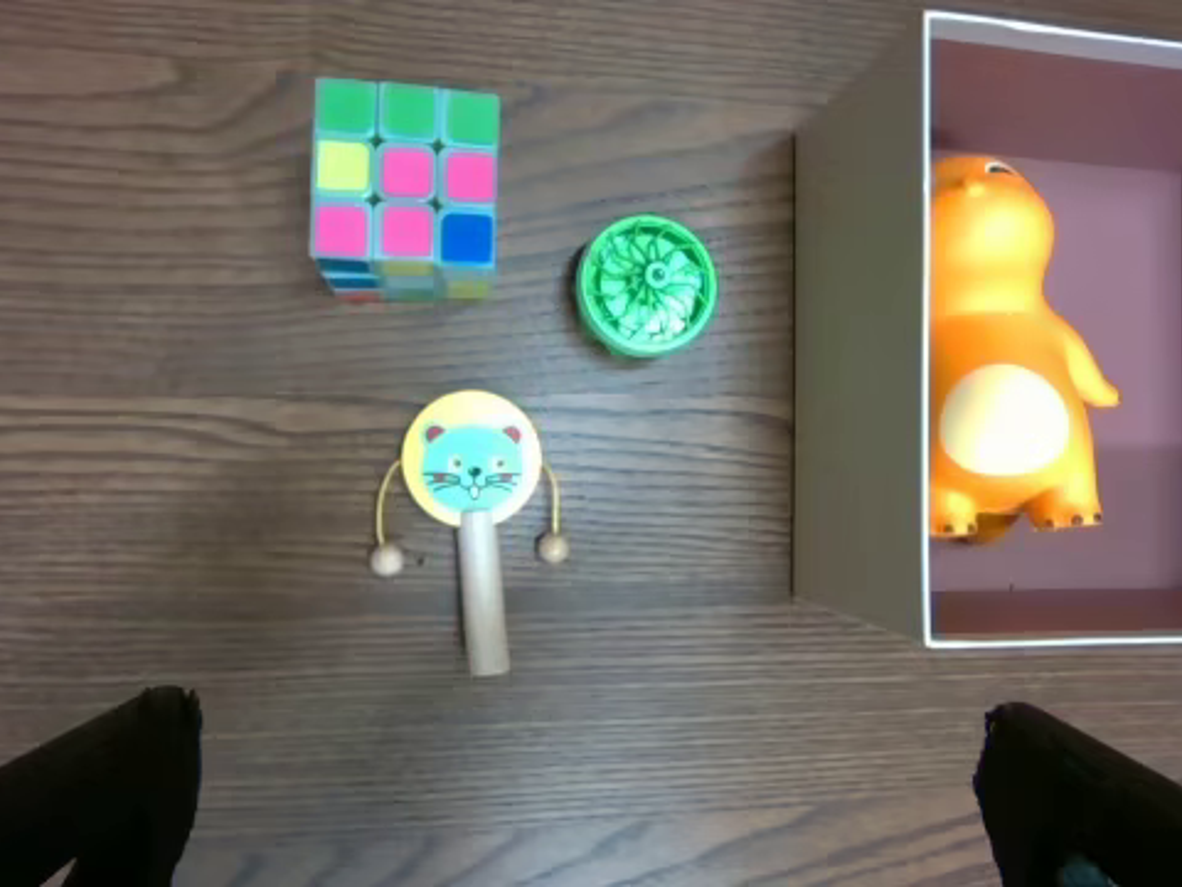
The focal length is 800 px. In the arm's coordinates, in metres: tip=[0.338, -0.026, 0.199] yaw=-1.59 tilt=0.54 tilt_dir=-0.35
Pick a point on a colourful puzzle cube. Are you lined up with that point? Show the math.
Colourful puzzle cube: at (402, 245)
Where the gripper would land: (489, 564)
Gap right in the image ≈ -0.031 m
Gap up in the image ≈ 0.101 m
Image right, in the arm's axes = (cos(yaw), sin(yaw)) = (cos(-1.59), sin(-1.59)) = (-0.019, -1.000)
Image up, in the arm's axes = (-sin(yaw), cos(yaw)) = (1.000, -0.019)
Move = gap right * image right + gap up * image up = -0.031 * (-0.019, -1.000) + 0.101 * (1.000, -0.019) = (0.102, 0.029) m
Target = tip + move = (0.338, -0.026) + (0.102, 0.029) = (0.440, 0.003) m
Length of the move = sqrt(0.102^2 + 0.029^2) = 0.106 m
Lined up (within 0.02 m)? 0.106 >= 0.02, so no
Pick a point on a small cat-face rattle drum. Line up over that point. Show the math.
Small cat-face rattle drum: at (474, 464)
Where the gripper would land: (489, 564)
Gap right in the image ≈ -0.007 m
Gap up in the image ≈ 0.036 m
Image right, in the arm's axes = (cos(yaw), sin(yaw)) = (cos(-1.59), sin(-1.59)) = (-0.019, -1.000)
Image up, in the arm's axes = (-sin(yaw), cos(yaw)) = (1.000, -0.019)
Move = gap right * image right + gap up * image up = -0.007 * (-0.019, -1.000) + 0.036 * (1.000, -0.019) = (0.036, 0.006) m
Target = tip + move = (0.338, -0.026) + (0.036, 0.006) = (0.374, -0.020) m
Length of the move = sqrt(0.036^2 + 0.006^2) = 0.036 m
Lined up before the move (within 0.02 m)? 0.036 >= 0.02, so no
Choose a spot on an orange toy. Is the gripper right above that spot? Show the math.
Orange toy: at (1015, 370)
Where the gripper would land: (489, 564)
Gap right in the image ≈ 0.172 m
Gap up in the image ≈ 0.068 m
Image right, in the arm's axes = (cos(yaw), sin(yaw)) = (cos(-1.59), sin(-1.59)) = (-0.019, -1.000)
Image up, in the arm's axes = (-sin(yaw), cos(yaw)) = (1.000, -0.019)
Move = gap right * image right + gap up * image up = 0.172 * (-0.019, -1.000) + 0.068 * (1.000, -0.019) = (0.065, -0.173) m
Target = tip + move = (0.338, -0.026) + (0.065, -0.173) = (0.403, -0.199) m
Length of the move = sqrt(0.065^2 + (-0.173)^2) = 0.185 m
Lined up (within 0.02 m)? 0.185 >= 0.02, so no
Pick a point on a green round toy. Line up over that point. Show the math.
Green round toy: at (648, 272)
Where the gripper would land: (489, 564)
Gap right in the image ≈ 0.056 m
Gap up in the image ≈ 0.107 m
Image right, in the arm's axes = (cos(yaw), sin(yaw)) = (cos(-1.59), sin(-1.59)) = (-0.019, -1.000)
Image up, in the arm's axes = (-sin(yaw), cos(yaw)) = (1.000, -0.019)
Move = gap right * image right + gap up * image up = 0.056 * (-0.019, -1.000) + 0.107 * (1.000, -0.019) = (0.106, -0.058) m
Target = tip + move = (0.338, -0.026) + (0.106, -0.058) = (0.444, -0.084) m
Length of the move = sqrt(0.106^2 + (-0.058)^2) = 0.121 m
Lined up before the move (within 0.02 m)? 0.121 >= 0.02, so no
